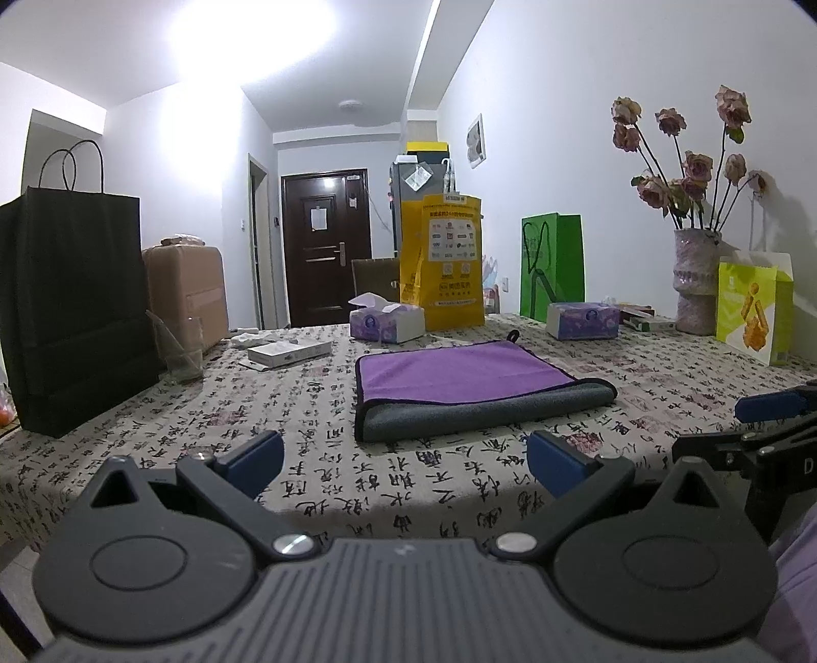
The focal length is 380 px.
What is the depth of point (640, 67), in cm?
78.2
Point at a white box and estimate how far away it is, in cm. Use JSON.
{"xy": [279, 353], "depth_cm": 63.3}
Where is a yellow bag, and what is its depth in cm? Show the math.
Position in the image: (447, 284)
Edge pixels: (400, 263), (480, 260)
Size in the image = sqrt((480 - 400)^2 + (263 - 260)^2) = 80 px
Physical size: about 18.8 cm
Depth = focal length * physical size / size in the image = 380 * 18.8 / 80 = 89.3 cm
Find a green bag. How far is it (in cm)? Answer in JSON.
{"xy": [551, 238], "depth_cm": 84.6}
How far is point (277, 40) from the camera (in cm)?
217.5
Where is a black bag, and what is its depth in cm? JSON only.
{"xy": [86, 353], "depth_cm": 38.9}
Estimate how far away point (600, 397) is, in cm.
39.3
